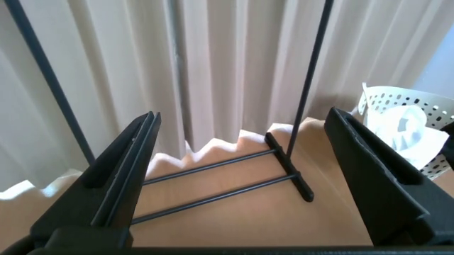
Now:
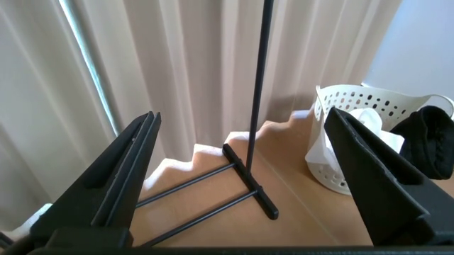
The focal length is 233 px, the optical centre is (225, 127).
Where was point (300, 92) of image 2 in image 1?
[345, 91]
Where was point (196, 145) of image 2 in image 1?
[241, 131]
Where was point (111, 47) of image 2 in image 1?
[192, 31]
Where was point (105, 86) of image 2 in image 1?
[182, 63]
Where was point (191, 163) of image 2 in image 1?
[235, 145]
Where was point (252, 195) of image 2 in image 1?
[290, 178]
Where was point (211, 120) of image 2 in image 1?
[259, 108]
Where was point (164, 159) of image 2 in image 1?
[213, 138]
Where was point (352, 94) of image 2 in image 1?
[398, 97]
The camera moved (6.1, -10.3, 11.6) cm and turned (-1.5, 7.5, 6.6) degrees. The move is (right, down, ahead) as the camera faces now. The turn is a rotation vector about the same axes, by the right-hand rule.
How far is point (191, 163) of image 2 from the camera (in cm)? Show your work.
In image 1: (235, 145)
Lens distortion: small
Without the rotation = (235, 145) rotated by (1.5, -7.5, -6.6) degrees = (206, 139)
Parallax in y = 139 - 163 = -24 px
Pixels from centre = 139 - 127 = 12 px
Depth = (focal length * move down - pixels from centre * move ahead) / parallax = (233 * (-10.3) - 12 * 11.6) / (-24) = (-2399.9 - 139.2) / (-24) = -2539.1 / (-24) = 105.8 cm
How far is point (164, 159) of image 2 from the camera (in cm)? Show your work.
In image 1: (213, 138)
Lens distortion: small
Without the rotation = (213, 138) rotated by (1.5, -7.5, -6.6) degrees = (183, 135)
Parallax in y = 135 - 159 = -24 px
Pixels from centre = 135 - 127 = 8 px
Depth = (focal length * move down - pixels from centre * move ahead) / parallax = (233 * (-10.3) - 8 * 11.6) / (-24) = (-2399.9 - 92.8) / (-24) = -2492.7 / (-24) = 103.9 cm
